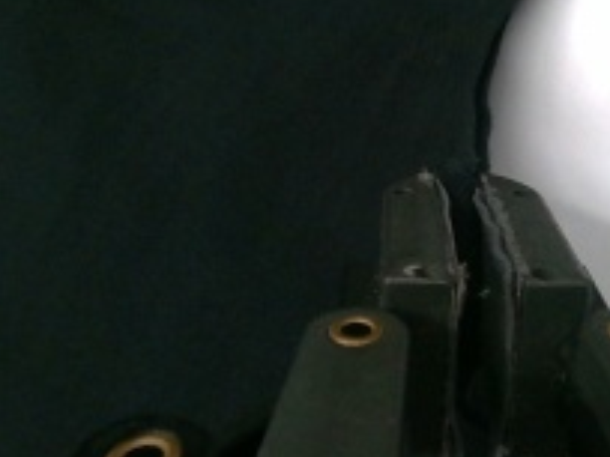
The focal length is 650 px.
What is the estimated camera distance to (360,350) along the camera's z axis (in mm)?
68

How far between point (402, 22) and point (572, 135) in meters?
0.070

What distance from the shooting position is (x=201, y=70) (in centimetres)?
22.7

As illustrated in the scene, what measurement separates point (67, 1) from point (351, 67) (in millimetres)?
145

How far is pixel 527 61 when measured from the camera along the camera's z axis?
0.178m

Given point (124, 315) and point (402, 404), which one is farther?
point (124, 315)

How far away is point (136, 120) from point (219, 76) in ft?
0.106

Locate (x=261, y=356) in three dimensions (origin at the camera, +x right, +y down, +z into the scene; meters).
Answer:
(-0.010, 0.031, 0.163)

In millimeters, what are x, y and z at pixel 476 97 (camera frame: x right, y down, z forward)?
(48, -36, 174)

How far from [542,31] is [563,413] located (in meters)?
0.140

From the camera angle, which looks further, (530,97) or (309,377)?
(530,97)

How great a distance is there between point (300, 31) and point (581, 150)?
0.105 meters

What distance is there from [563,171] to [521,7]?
6.2 centimetres

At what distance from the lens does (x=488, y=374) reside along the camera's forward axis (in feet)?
0.276

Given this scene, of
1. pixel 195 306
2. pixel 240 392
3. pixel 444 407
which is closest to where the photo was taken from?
pixel 444 407

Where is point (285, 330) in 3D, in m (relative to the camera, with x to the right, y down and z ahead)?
(-0.004, 0.025, 0.165)

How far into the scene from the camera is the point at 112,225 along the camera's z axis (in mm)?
206

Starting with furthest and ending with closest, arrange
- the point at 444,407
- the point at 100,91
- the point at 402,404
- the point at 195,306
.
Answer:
the point at 100,91 → the point at 195,306 → the point at 444,407 → the point at 402,404

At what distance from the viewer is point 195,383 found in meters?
0.168

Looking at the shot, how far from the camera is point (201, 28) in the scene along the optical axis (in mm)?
240

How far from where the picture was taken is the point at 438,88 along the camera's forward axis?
18.0 cm

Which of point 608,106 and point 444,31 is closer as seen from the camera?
point 608,106

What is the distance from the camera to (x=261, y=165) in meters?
0.194
